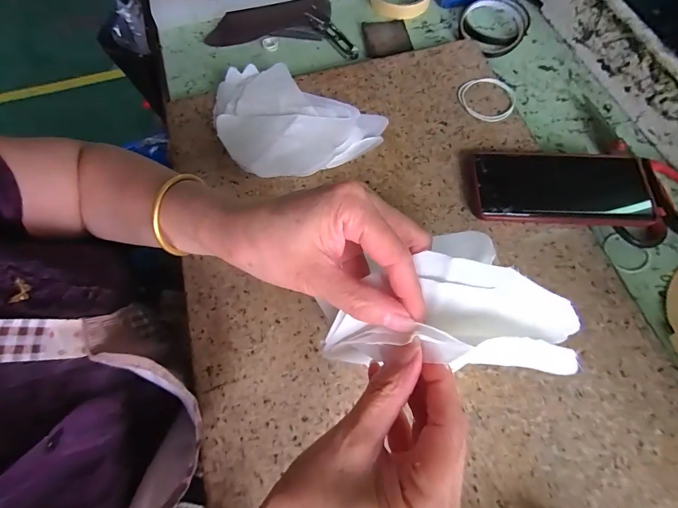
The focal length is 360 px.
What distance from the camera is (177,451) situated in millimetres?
280

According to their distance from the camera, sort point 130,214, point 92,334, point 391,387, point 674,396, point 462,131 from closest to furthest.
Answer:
point 391,387 → point 92,334 → point 130,214 → point 674,396 → point 462,131

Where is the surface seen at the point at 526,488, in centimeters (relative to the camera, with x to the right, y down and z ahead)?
(13.6, 17.2, 29.0)

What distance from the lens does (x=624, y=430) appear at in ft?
1.012

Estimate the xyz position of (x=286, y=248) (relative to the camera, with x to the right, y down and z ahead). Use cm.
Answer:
(-2.8, -0.3, 18.5)

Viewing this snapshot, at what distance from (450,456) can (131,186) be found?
256 mm

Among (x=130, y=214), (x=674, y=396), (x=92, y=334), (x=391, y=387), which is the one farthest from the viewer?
(x=674, y=396)

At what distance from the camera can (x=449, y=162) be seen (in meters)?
0.397

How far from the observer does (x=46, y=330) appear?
0.198 metres

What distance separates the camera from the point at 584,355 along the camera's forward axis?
1.076ft

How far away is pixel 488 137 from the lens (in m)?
0.409

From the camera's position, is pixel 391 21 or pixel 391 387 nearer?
pixel 391 387

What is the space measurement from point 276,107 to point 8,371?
32.5cm

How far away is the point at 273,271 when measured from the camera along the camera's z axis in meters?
0.191

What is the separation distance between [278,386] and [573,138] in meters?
0.427

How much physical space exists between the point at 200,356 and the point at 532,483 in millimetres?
276

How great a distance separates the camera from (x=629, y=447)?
0.304 metres

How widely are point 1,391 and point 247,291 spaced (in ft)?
0.607

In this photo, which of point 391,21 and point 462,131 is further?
point 391,21

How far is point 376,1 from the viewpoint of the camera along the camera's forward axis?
1.669 feet

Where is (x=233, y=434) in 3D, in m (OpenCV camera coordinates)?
(-0.085, 0.144, 0.292)

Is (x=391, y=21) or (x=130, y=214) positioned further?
(x=391, y=21)

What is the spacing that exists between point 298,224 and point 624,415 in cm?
30.9
